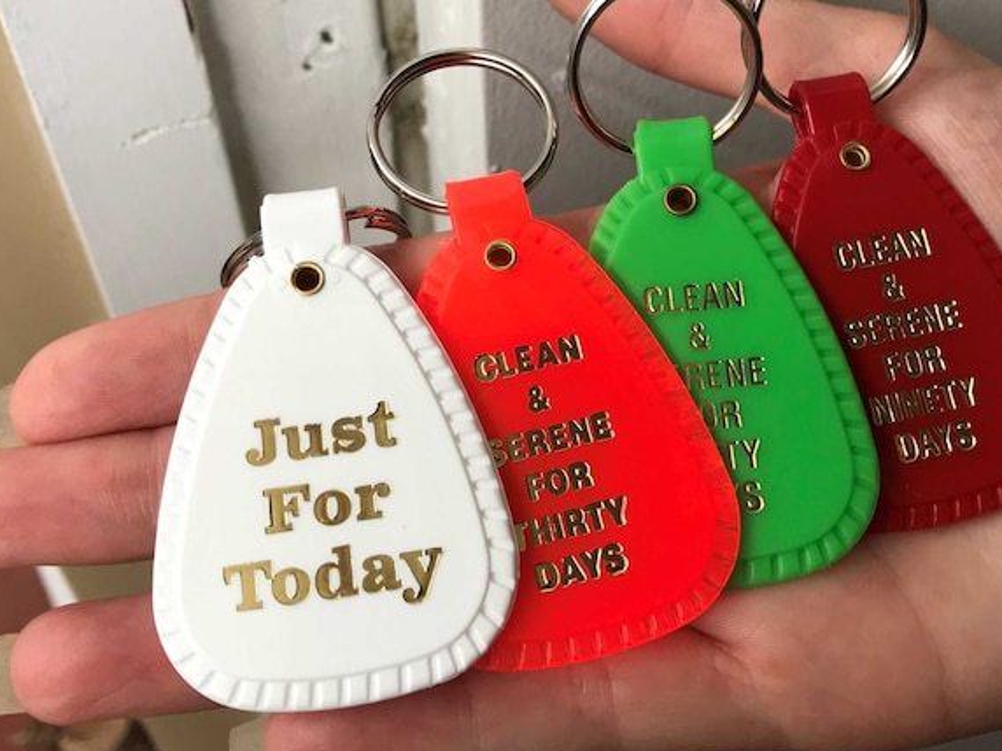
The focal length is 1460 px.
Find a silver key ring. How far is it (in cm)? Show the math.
Pixel: (456, 62)
Edge pixels: (366, 140), (547, 91)
Size in the image = √((547 - 366)² + (140 - 91)²) = 188 px
Physical size ≈ 2.6 cm
Depth = focal length × physical size / size in the image = 1460 × 2.6 / 188 = 20.2 cm
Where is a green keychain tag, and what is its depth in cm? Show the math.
Pixel: (745, 352)
Edge pixels: (643, 121), (836, 559)
Size in the image = √((836 - 643)² + (559 - 121)²) = 479 px
Physical size ≈ 6.9 cm
Depth = focal length × physical size / size in the image = 1460 × 6.9 / 479 = 21.0 cm
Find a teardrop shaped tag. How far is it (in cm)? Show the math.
Pixel: (326, 489)
Edge pixels: (316, 195), (333, 706)
Size in the image = √((333 - 316)² + (706 - 195)²) = 511 px
Physical size ≈ 6.9 cm
Depth = focal length × physical size / size in the image = 1460 × 6.9 / 511 = 19.7 cm
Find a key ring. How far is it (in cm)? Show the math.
Pixel: (352, 214)
Edge pixels: (223, 263), (400, 216)
Size in the image = √((400 - 223)² + (263 - 216)²) = 183 px
Physical size ≈ 2.7 cm
Depth = focal length × physical size / size in the image = 1460 × 2.7 / 183 = 21.5 cm
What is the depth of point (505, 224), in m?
0.208
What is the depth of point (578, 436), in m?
0.205
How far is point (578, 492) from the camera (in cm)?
20.4
